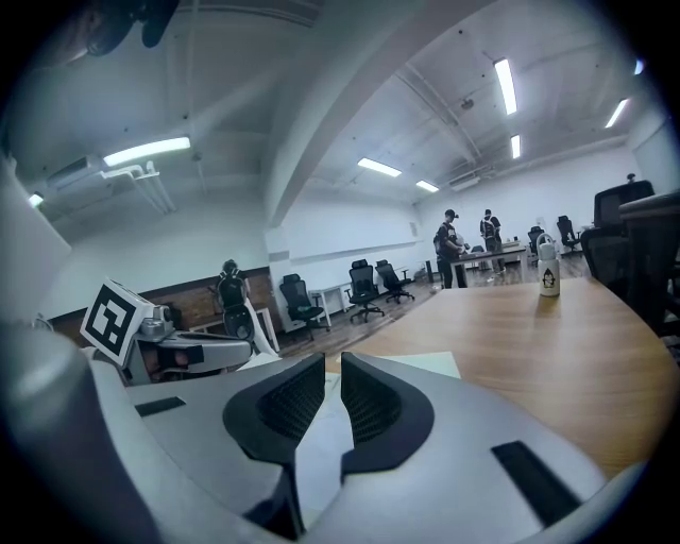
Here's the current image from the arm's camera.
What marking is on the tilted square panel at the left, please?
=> A black-and-white square code pattern
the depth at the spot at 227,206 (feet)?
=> 8.4 feet
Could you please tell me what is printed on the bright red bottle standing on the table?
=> The bottle on the table is white rather than red, and it has a dark design on it.
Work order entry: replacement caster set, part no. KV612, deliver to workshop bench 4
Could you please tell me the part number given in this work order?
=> KV612
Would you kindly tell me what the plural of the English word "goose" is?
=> The plural of "goose" is "geese".
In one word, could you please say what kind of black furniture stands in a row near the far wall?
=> Chairs
